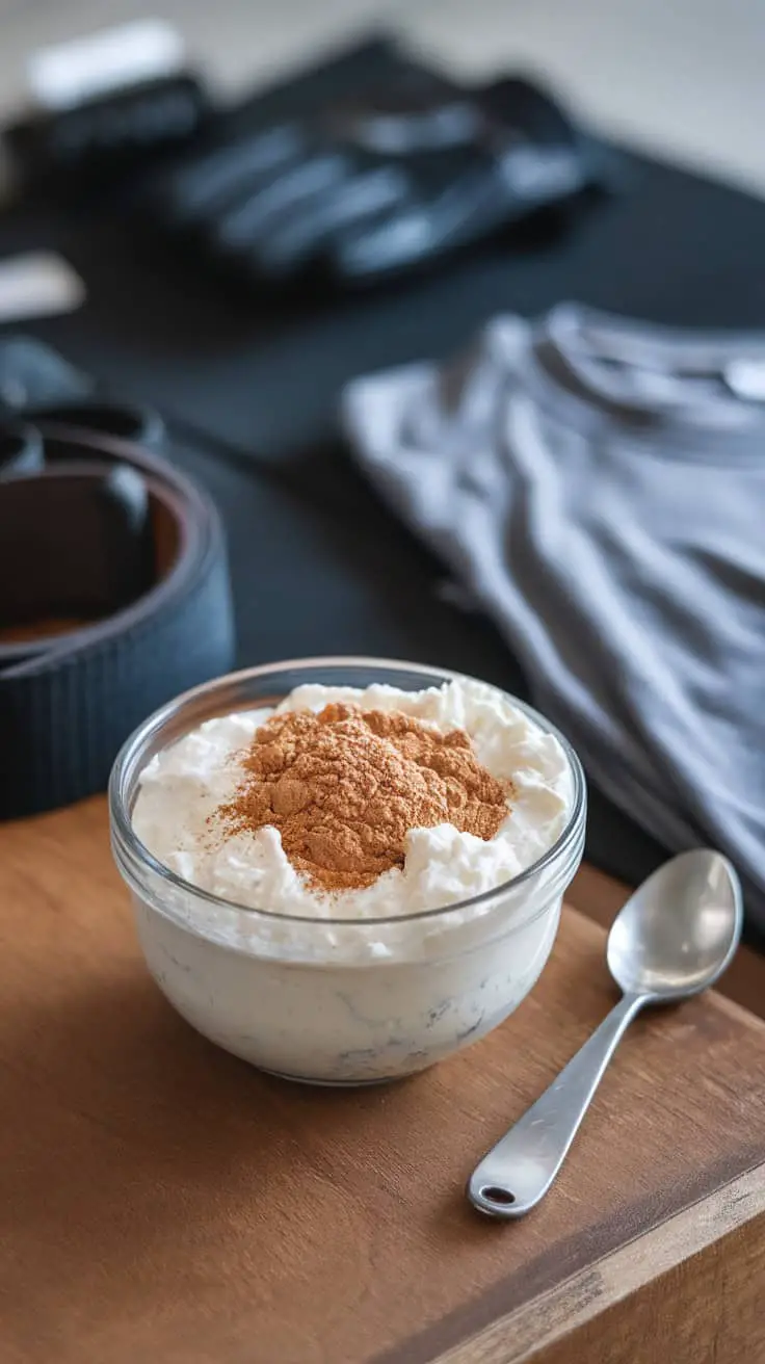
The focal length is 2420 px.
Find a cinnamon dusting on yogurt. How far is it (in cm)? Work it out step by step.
Pixel: (359, 790)
Edges: (219, 807), (509, 787)
Size in the image = √((509 - 219)² + (807 - 787)²) = 291 px
True size ≈ 7.7 cm
Depth = focal length · true size / size in the image = 2420 · 7.7 / 291 = 64.0 cm
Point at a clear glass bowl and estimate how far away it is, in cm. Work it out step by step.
Pixel: (335, 962)
Edges: (113, 831), (519, 1002)
Size in the image = √((519 - 113)² + (1002 - 831)²) = 441 px
True size ≈ 11.2 cm
Depth = focal length · true size / size in the image = 2420 · 11.2 / 441 = 61.5 cm
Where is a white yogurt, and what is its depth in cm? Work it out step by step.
Pixel: (340, 941)
Edges: (143, 949), (577, 856)
Size in the image = √((577 - 143)² + (949 - 856)²) = 444 px
True size ≈ 11.4 cm
Depth = focal length · true size / size in the image = 2420 · 11.4 / 444 = 62.1 cm
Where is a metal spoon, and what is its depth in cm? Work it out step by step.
Pixel: (645, 971)
Edges: (490, 1214), (724, 860)
Size in the image = √((724 - 490)² + (1214 - 860)²) = 424 px
True size ≈ 12.1 cm
Depth = focal length · true size / size in the image = 2420 · 12.1 / 424 = 69.1 cm
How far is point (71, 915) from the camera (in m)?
0.719
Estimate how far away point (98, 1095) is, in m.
0.656
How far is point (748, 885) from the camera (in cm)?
71.7
